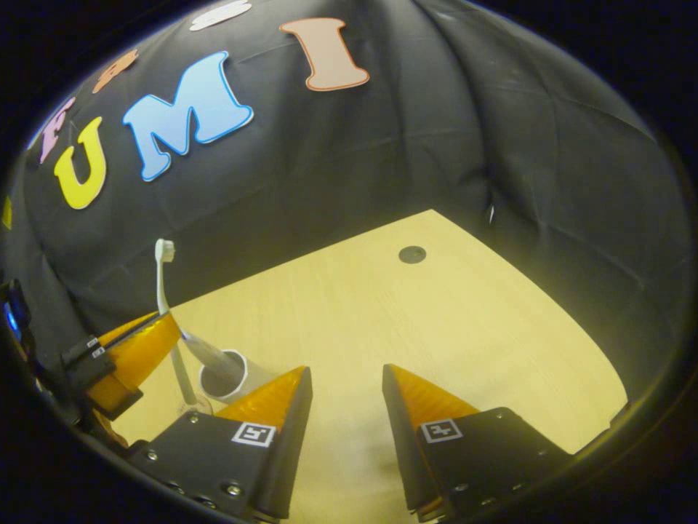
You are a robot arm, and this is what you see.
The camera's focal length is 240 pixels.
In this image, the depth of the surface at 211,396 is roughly 203 mm.
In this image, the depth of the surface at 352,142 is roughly 495 mm.
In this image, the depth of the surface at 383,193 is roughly 587 mm.
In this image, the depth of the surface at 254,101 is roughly 366 mm.
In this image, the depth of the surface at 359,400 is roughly 241 mm.
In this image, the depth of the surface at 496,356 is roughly 239 mm.
